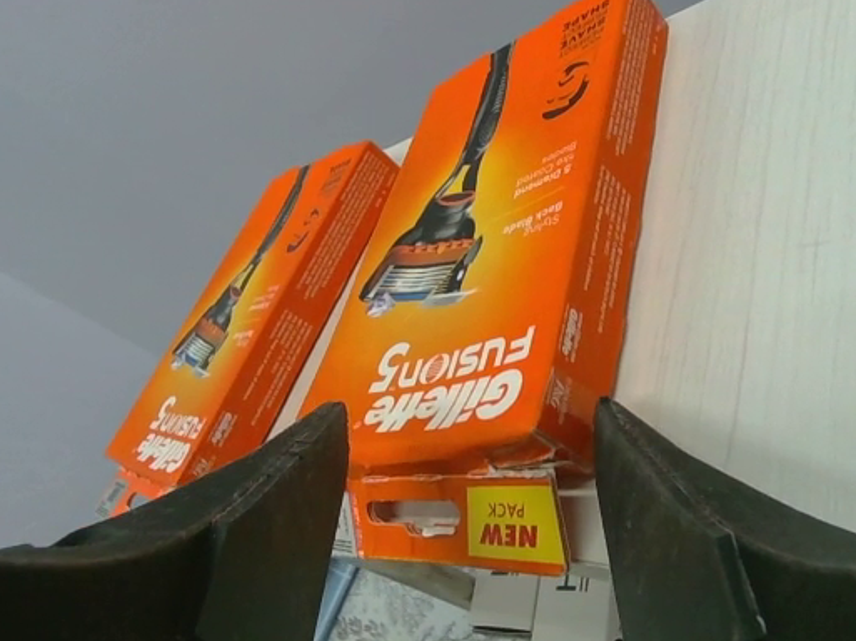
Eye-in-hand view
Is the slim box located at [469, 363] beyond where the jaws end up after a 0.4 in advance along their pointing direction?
yes
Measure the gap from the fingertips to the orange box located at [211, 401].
161 mm
